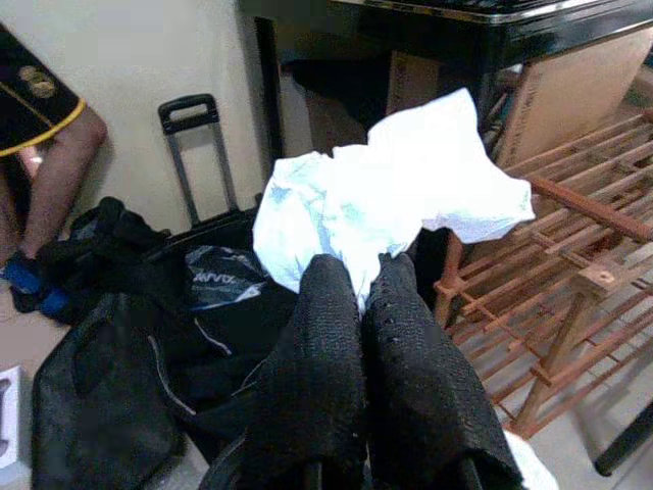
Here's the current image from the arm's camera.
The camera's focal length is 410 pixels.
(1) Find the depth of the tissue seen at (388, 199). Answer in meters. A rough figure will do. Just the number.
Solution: 0.10
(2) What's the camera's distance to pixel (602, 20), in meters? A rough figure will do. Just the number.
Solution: 0.58
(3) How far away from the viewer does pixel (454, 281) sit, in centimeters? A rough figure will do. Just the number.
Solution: 68
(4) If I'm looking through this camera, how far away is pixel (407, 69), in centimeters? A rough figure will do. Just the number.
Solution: 72
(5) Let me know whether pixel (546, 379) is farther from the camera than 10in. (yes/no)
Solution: Yes
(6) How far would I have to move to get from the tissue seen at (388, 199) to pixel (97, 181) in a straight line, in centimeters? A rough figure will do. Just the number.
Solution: 107
